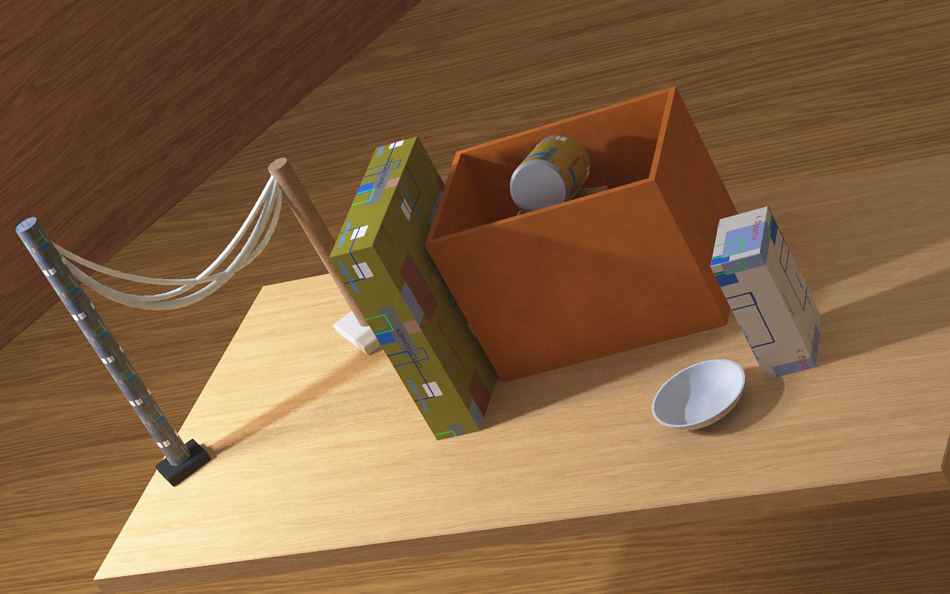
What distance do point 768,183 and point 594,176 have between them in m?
1.430

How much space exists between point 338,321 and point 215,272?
184.4 centimetres

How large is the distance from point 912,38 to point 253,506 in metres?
2.026

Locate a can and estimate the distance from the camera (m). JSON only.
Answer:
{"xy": [550, 174], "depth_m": 3.077}

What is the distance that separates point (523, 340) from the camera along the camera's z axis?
10.381 ft

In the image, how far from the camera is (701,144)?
3174 millimetres

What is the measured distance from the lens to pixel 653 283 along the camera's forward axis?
307.5 cm

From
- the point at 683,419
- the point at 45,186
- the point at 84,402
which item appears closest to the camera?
the point at 683,419

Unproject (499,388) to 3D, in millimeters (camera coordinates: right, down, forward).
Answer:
(30, 113, 3204)

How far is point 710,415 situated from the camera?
295.5cm

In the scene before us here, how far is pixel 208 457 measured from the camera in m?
3.372

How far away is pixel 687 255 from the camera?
119.69 inches

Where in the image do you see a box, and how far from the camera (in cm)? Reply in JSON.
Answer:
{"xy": [413, 290], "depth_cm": 307.2}

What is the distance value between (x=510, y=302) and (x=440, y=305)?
0.279ft

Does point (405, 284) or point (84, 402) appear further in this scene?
point (84, 402)

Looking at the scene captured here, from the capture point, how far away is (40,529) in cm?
478.9

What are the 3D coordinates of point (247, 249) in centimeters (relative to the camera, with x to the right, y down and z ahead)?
(-29.1, -6.1, 333.1)

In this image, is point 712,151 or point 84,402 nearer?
point 712,151

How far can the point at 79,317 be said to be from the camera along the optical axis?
3.247m
